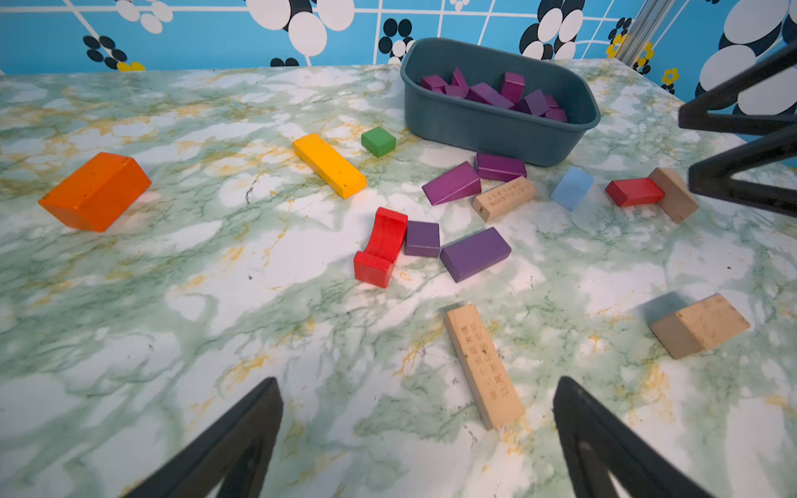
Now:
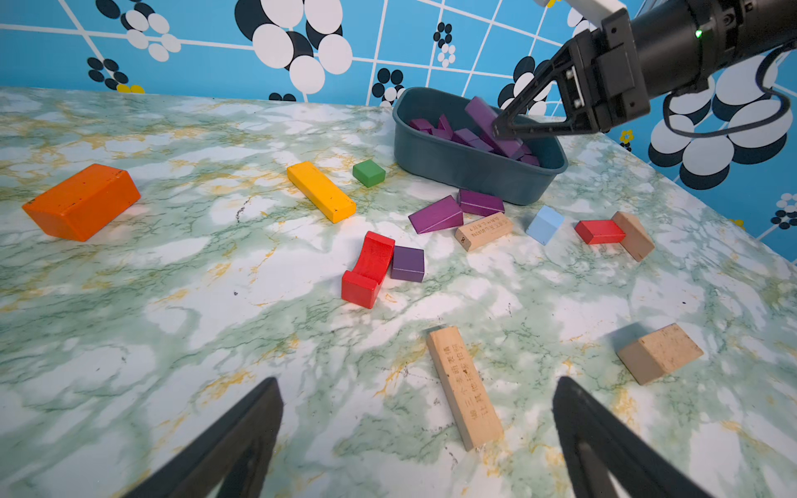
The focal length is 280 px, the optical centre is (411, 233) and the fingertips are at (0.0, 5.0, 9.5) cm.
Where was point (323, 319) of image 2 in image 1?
[337, 300]
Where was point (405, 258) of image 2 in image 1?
[419, 234]
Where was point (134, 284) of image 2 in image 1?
[153, 272]
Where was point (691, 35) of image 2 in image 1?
out of view
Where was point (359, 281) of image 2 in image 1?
[371, 262]
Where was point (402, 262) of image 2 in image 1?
[415, 239]
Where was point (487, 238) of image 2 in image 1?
[507, 206]
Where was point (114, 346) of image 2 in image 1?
[141, 334]
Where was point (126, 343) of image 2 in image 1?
[152, 331]
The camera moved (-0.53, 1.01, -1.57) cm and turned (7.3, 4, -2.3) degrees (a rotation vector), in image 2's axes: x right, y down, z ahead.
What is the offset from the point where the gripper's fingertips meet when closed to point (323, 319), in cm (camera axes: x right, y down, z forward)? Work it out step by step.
In image 1: (337, 300)
Lens distortion: small, but non-square pixels can throw off triangulation
Estimated depth ≈ 22.8 cm
Right of the camera ≈ -7.2 cm
Down from the camera ≈ 6.6 cm
From the fingertips = (right, down, depth) − fingertips = (-7.2, 6.6, 22.8) − (0.0, 5.0, 9.5) = (-7.2, 1.6, 13.3) cm
Is that point where the fingertips would close? no
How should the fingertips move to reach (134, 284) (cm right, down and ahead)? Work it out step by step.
In image 1: (153, 272)
Lens distortion: small
Without the rotation = (153, 272) rotated by (-7.3, -4, 2.3) degrees = (105, 302)
Parallax in x = 105 − 134 = -29 px
Pixels from centre = 105 − 411 = -306 px
Depth = (focal length × move right − pixels from centre × move ahead) ÷ parallax = (280 × (-0.53) − (-306) × (-1.57)) ÷ (-29) = (-148.4 − 480.42) ÷ (-29) = -628.82 ÷ (-29) = 21.7 cm
Right of the camera ≈ -21.7 cm
Down from the camera ≈ 3.7 cm
From the fingertips = (right, down, depth) − fingertips = (-21.7, 3.7, 21.7) − (0.0, 5.0, 9.5) = (-21.7, -1.3, 12.2) cm
Is that point where the fingertips would close? no
